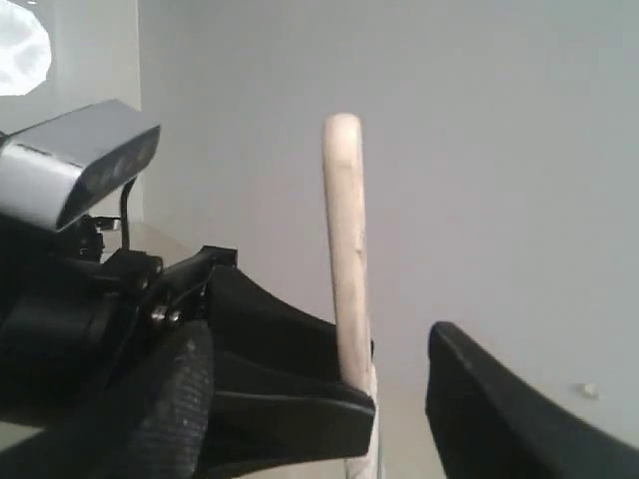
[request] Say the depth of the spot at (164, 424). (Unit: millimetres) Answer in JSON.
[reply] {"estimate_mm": 86}
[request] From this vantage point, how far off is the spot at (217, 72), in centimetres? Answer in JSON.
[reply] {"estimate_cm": 103.0}
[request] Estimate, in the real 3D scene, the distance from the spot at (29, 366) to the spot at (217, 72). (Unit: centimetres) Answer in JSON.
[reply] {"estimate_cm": 94.9}
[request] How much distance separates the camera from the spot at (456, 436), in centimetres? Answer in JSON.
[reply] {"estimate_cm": 9.9}
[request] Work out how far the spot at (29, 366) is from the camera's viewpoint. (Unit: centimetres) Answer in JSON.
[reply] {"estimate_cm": 15.8}
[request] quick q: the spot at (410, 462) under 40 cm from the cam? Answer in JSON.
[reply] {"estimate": false}
